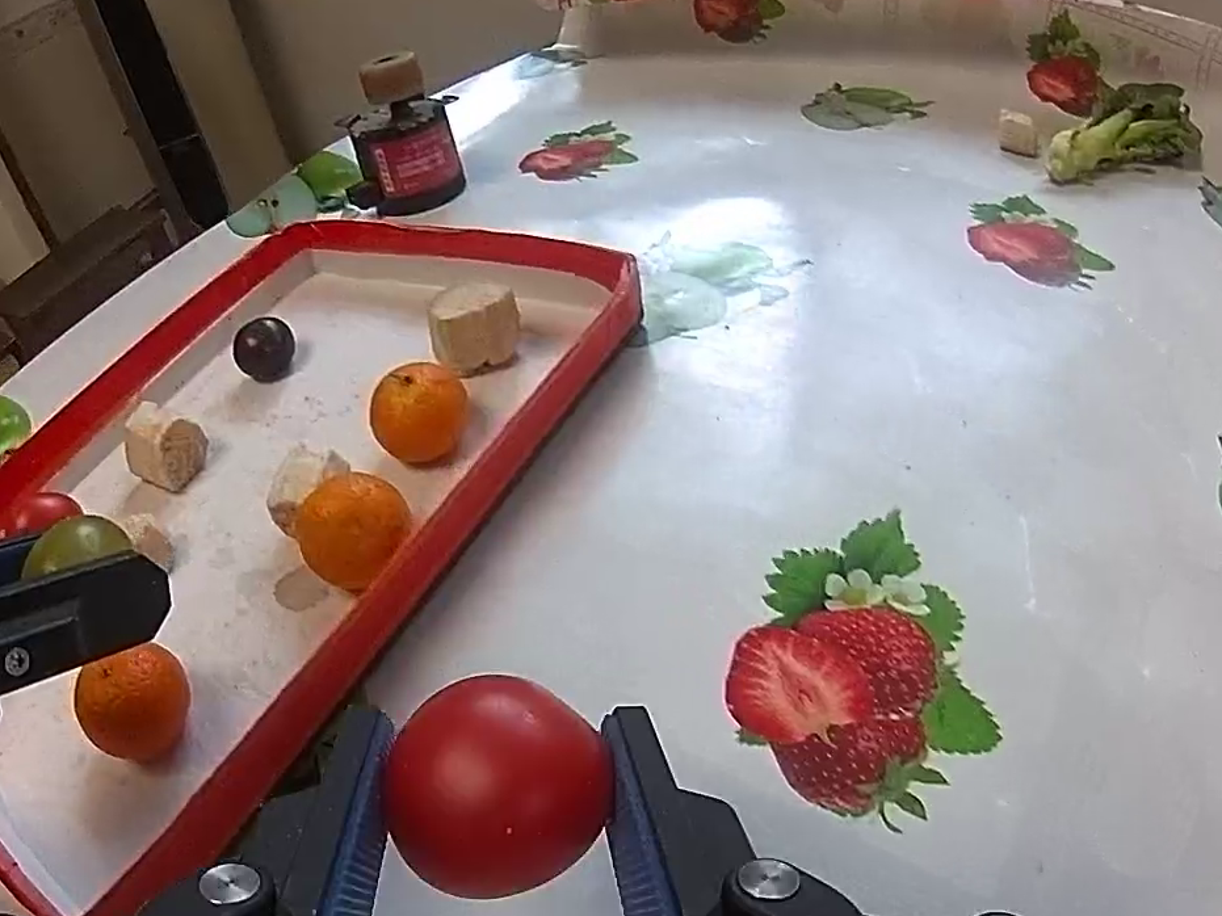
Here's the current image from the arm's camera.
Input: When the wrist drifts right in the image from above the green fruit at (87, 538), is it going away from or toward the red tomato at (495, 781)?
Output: toward
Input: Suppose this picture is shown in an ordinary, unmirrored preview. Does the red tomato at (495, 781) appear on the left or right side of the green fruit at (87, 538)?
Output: right
